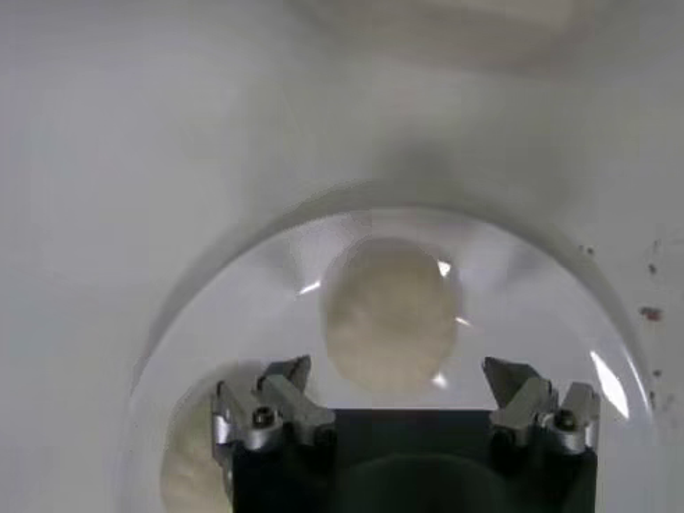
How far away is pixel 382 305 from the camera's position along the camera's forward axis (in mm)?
274

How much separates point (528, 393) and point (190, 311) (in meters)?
0.184

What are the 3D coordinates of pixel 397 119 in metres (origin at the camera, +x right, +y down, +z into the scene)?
(0.036, -0.087, 0.287)

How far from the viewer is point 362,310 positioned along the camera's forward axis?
0.275m

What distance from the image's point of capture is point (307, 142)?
289 mm

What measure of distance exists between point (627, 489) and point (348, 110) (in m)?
0.292

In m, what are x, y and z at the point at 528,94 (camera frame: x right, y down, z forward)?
(0.121, -0.105, 0.286)

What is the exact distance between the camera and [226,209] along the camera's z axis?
0.289 metres

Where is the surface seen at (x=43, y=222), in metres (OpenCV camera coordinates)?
(-0.182, -0.021, 0.292)

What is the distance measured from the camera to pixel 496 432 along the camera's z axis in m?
0.146

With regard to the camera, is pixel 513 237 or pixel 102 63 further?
pixel 102 63

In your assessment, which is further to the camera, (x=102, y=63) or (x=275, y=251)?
(x=102, y=63)

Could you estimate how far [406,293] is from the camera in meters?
0.273

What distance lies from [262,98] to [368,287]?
0.136 meters

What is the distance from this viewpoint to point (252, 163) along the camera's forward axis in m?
0.289

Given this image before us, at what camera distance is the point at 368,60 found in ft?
0.949

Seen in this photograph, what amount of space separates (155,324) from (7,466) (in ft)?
0.395

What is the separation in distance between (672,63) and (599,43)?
5.1 centimetres

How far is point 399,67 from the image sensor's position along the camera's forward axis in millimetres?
289

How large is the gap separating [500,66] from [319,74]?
11.7 centimetres
